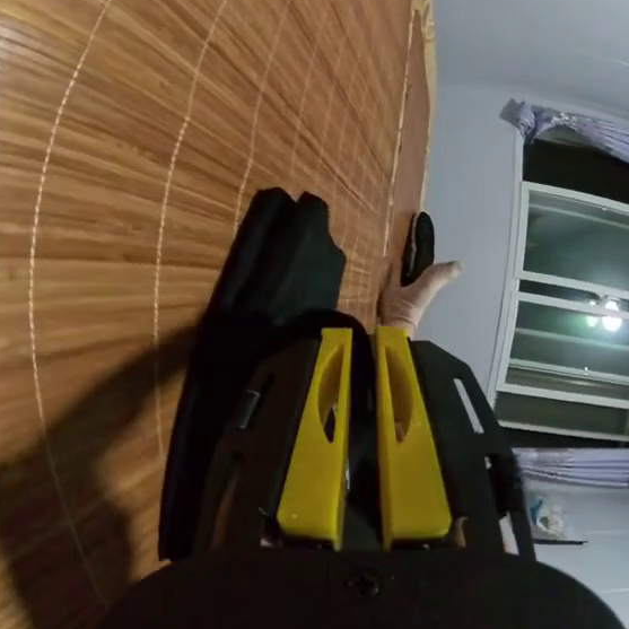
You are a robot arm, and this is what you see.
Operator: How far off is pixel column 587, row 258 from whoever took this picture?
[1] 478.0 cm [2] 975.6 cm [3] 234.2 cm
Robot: [3]
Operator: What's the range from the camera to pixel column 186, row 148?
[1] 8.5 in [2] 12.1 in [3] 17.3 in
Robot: [1]
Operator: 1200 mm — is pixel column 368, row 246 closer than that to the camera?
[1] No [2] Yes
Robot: [2]
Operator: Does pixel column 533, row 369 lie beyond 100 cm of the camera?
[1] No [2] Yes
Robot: [2]
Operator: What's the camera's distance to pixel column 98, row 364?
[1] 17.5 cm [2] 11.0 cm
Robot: [1]
